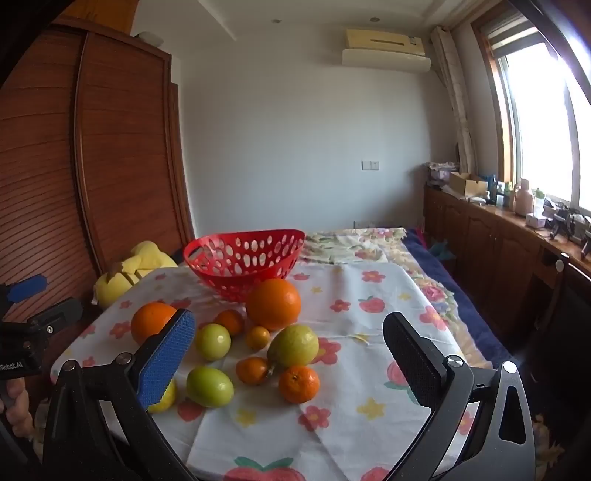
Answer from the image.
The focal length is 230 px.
<question>distance camera the spot at [477, 261]</question>
<answer>3.9 ft.</answer>
<question>Distance of the spot at [415, 210] from the lens?</question>
<answer>6.9 ft.</answer>
<question>What distance is the spot at [434, 138] from the camera at?</question>
<answer>5.8 ft.</answer>
